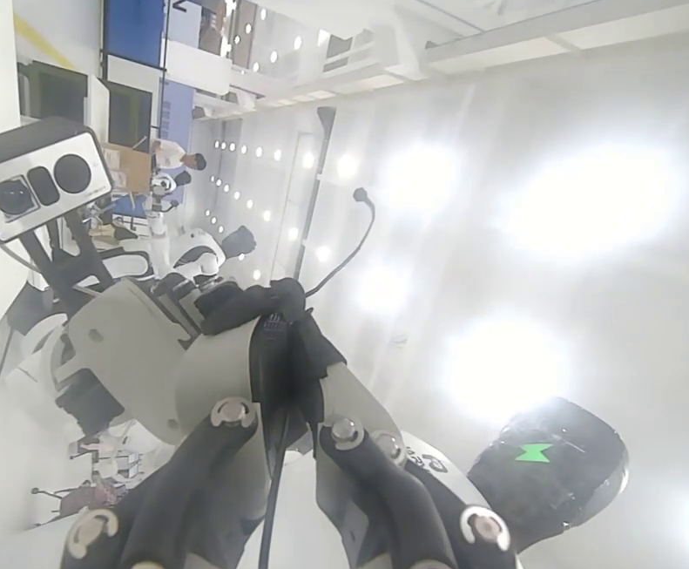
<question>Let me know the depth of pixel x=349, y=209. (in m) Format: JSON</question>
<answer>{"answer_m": 6.12}</answer>
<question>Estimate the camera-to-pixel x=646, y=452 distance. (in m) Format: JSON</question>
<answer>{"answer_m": 3.32}</answer>
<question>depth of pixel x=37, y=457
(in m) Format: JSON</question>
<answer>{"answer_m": 2.81}</answer>
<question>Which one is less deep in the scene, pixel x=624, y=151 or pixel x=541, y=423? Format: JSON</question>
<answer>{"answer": "pixel x=541, y=423"}</answer>
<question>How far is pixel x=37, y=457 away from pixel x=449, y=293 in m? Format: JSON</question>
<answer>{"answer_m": 4.53}</answer>
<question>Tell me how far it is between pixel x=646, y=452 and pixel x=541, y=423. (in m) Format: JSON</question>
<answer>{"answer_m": 3.60}</answer>
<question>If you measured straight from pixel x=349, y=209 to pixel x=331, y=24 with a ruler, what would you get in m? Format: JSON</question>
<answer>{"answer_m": 2.23}</answer>
